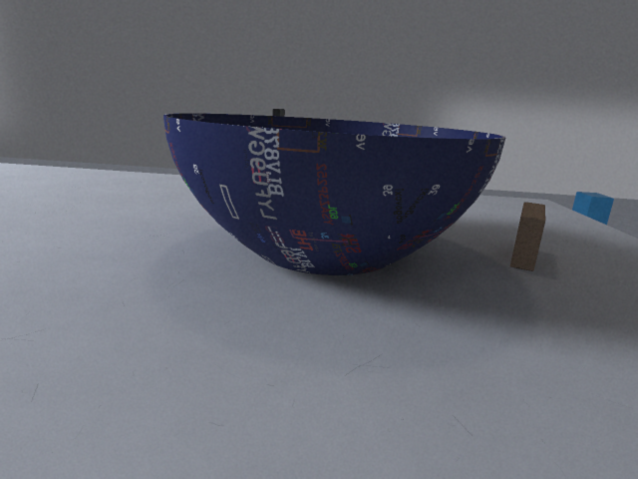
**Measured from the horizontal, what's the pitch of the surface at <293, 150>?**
86 degrees.

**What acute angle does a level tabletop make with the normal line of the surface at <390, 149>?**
5 degrees.

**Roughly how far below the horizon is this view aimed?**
18 degrees.

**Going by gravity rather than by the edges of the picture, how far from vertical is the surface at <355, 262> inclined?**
47 degrees.

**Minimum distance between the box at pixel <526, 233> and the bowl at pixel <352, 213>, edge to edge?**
4 centimetres.

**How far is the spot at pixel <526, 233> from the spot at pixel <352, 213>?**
17 centimetres.

